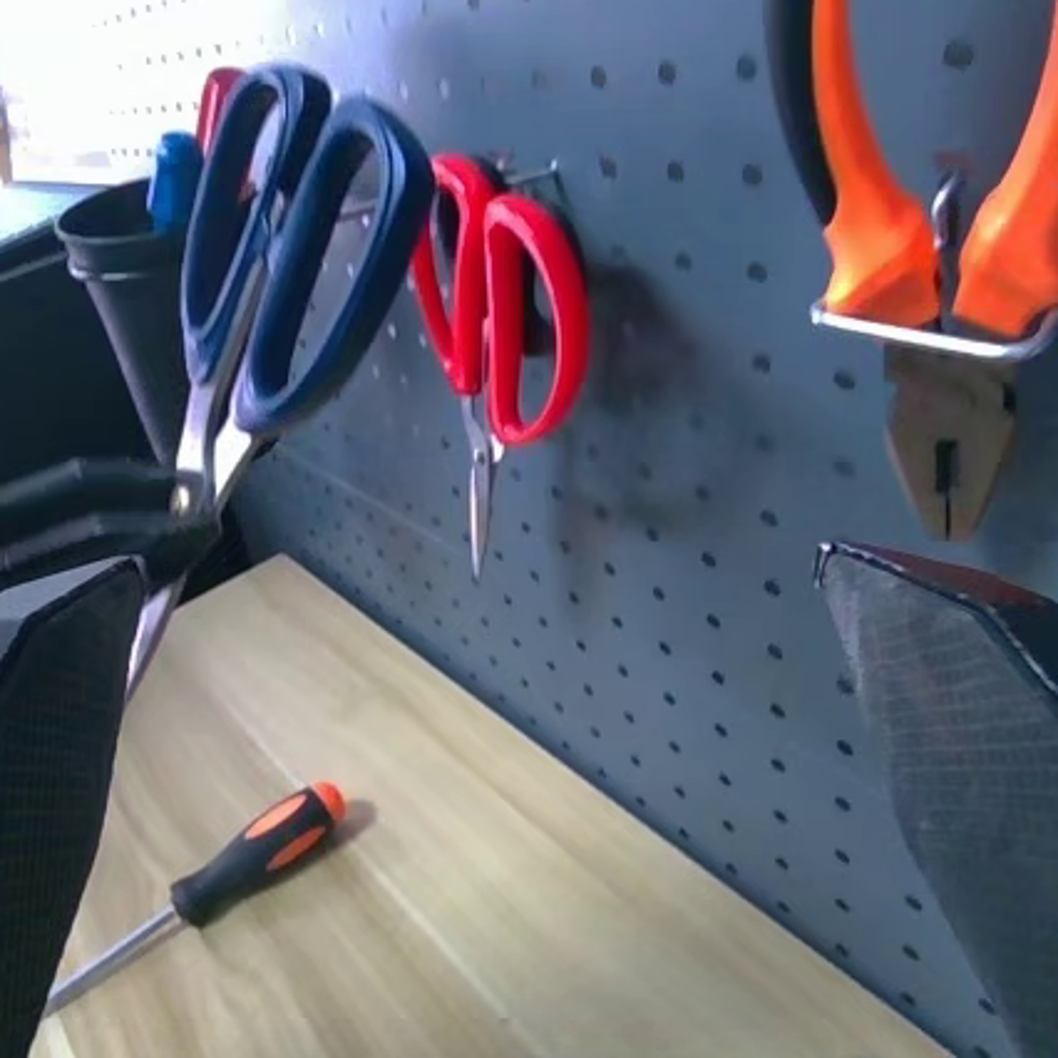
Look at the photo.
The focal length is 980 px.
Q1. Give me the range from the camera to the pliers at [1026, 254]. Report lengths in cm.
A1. 16.0cm

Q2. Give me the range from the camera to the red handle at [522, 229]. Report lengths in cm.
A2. 25.4cm

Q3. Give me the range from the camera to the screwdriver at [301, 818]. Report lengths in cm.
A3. 44.4cm

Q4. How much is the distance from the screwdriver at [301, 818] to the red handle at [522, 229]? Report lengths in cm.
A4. 29.6cm

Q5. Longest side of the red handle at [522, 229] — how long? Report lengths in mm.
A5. 65mm

